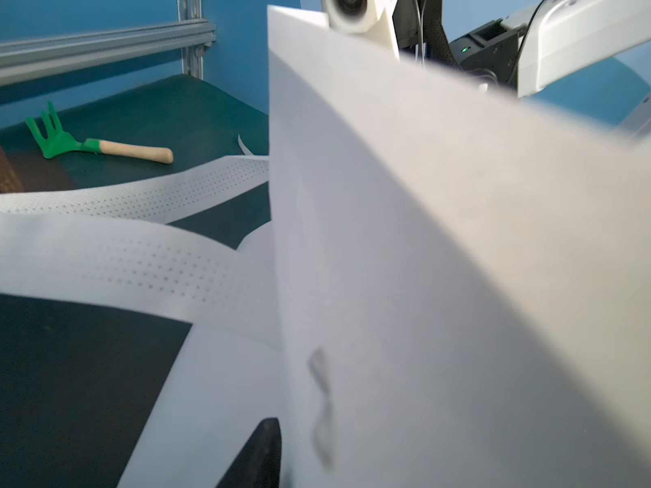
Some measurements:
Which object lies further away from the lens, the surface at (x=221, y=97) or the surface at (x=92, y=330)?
surface at (x=221, y=97)
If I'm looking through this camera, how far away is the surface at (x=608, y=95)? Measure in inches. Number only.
19.7
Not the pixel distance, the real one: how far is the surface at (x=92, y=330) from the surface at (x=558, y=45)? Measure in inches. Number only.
19.0
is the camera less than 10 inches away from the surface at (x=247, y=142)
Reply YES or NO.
NO
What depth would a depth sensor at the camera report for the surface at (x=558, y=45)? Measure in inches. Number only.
9.5
